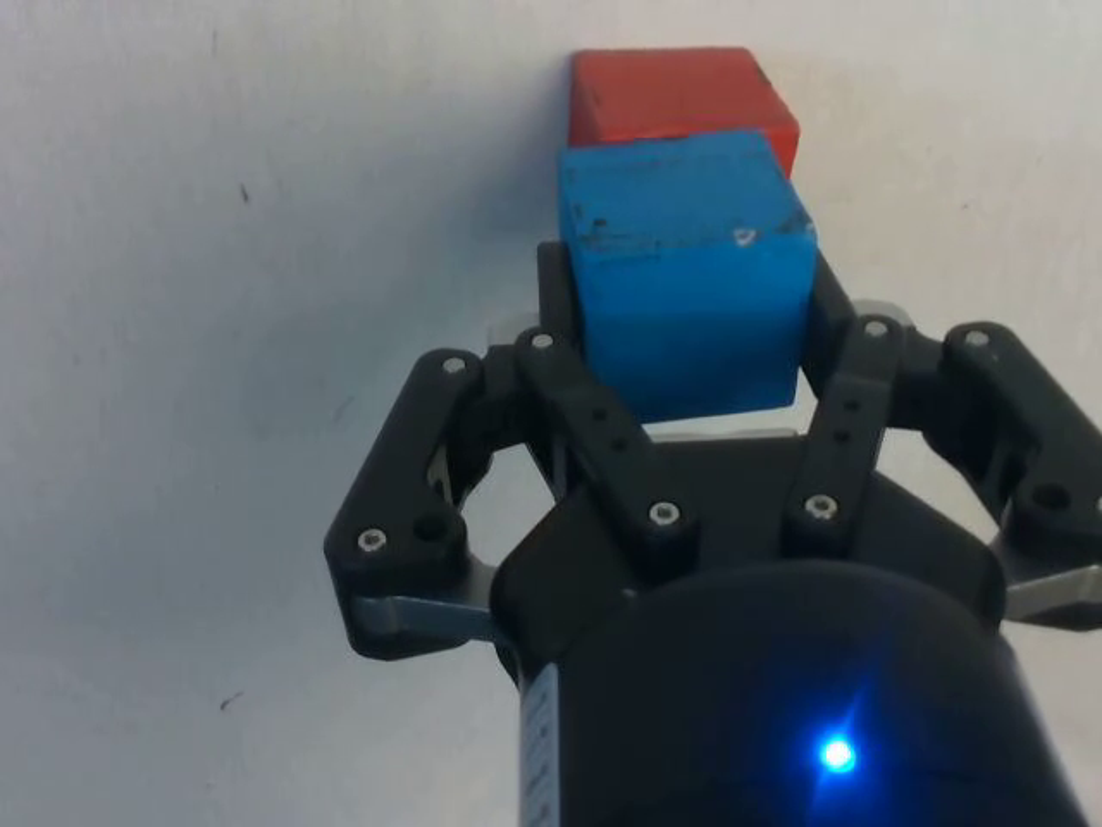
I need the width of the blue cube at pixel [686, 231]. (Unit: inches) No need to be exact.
Maybe 2 inches.
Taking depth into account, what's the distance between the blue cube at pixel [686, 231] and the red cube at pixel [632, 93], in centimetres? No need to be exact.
It's about 8 centimetres.
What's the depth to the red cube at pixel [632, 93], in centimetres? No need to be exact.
It's roughly 27 centimetres from the lens.
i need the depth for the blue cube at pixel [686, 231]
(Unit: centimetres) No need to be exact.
20 centimetres, roughly.
